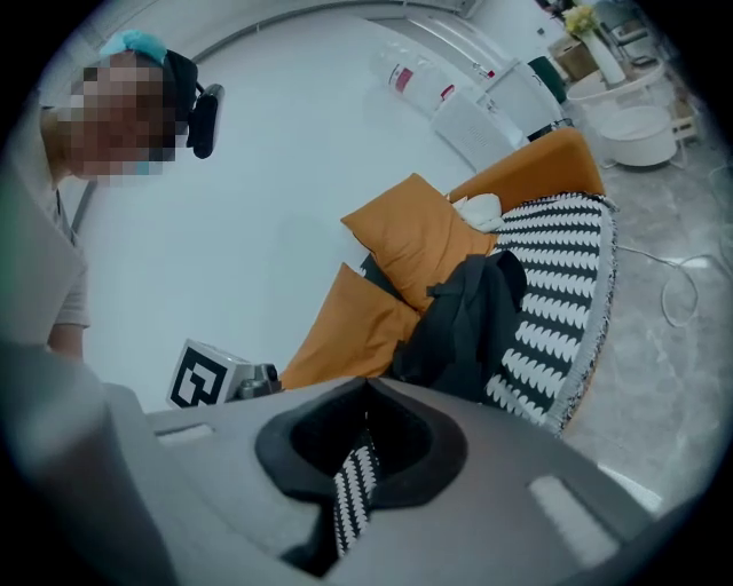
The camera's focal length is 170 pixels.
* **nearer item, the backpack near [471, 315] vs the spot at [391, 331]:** the backpack near [471, 315]
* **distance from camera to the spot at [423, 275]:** 56.5 cm
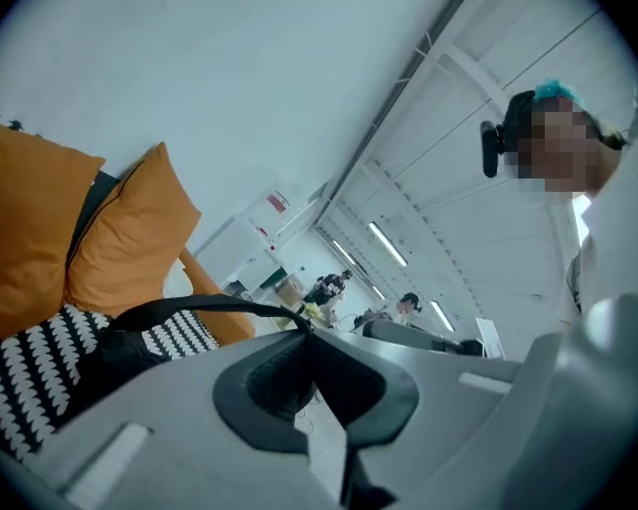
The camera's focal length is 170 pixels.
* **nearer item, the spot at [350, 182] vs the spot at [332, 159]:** the spot at [332, 159]
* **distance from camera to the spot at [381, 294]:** 562.8 cm
